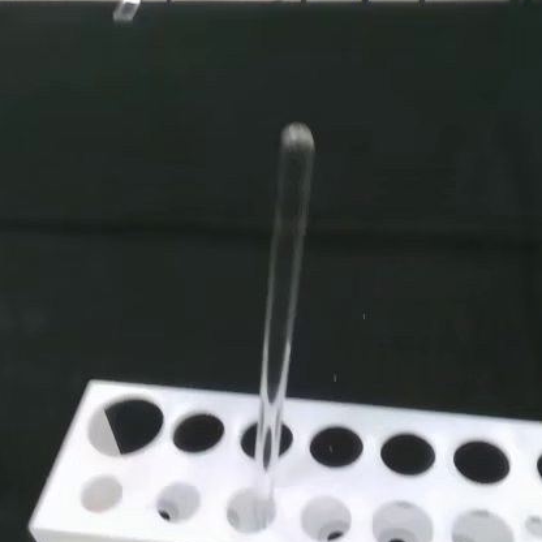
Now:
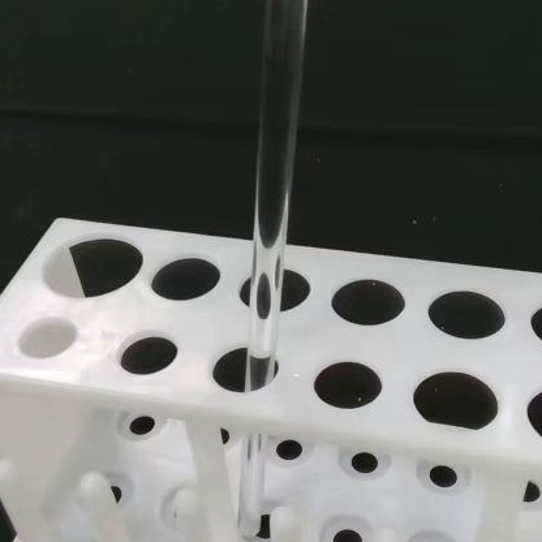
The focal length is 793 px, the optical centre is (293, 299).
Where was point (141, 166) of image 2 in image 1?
[129, 271]
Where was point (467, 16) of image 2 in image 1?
[398, 103]
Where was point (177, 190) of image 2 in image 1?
[164, 294]
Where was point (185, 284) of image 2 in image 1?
[196, 432]
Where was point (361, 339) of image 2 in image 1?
[333, 480]
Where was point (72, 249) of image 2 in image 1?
[106, 410]
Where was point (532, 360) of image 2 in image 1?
[453, 492]
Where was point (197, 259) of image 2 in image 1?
[206, 415]
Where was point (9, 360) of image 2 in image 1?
[76, 515]
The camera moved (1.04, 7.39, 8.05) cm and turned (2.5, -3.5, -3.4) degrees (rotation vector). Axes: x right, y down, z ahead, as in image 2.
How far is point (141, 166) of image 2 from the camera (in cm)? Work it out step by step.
Match in image 1: (129, 271)
Lens distortion: small
Without the rotation = (129, 271) rotated by (-2.5, 3.5, 3.4) degrees = (180, 298)
Parallax in y = 298 − 166 = 132 px
Pixels from centre = 298 − 299 = -1 px
Depth = (focal length × move down − pixels from centre × move ahead) ÷ parallax = (793 × 7.39 − (-1) × 8.05) ÷ 132 = (5860.27 − (-8.05)) ÷ 132 = 5868.32 ÷ 132 = 44.5 cm
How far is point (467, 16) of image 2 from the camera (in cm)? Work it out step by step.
Match in image 1: (398, 103)
Lens distortion: small
Without the rotation = (398, 103) rotated by (-2.5, 3.5, 3.4) degrees = (457, 145)
Parallax in y = 145 − 16 = 129 px
Pixels from centre = 145 − 299 = -154 px
Depth = (focal length × move down − pixels from centre × move ahead) ÷ parallax = (793 × 7.39 − (-154) × 8.05) ÷ 129 = (5860.27 − (-1239.7)) ÷ 129 = 7099.97 ÷ 129 = 55.0 cm
